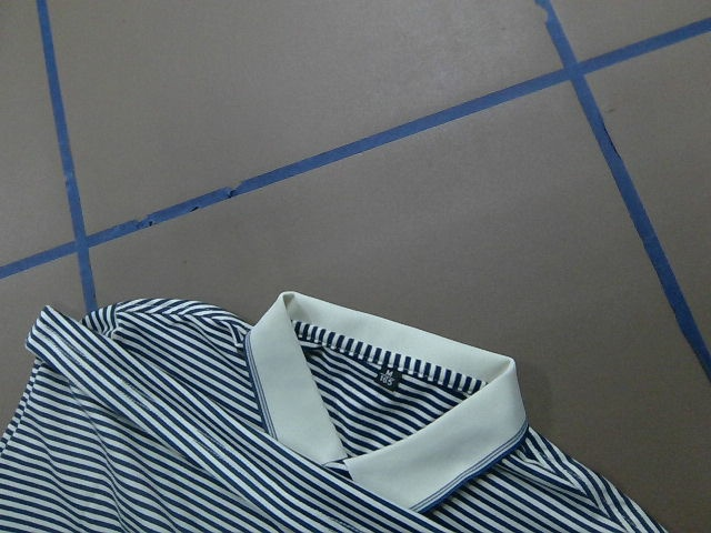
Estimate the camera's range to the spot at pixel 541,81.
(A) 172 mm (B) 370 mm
(B)
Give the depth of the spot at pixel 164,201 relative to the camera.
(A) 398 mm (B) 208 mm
(A)
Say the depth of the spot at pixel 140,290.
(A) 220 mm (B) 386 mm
(B)
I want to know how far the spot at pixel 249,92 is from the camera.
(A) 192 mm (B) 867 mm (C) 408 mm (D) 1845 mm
(C)
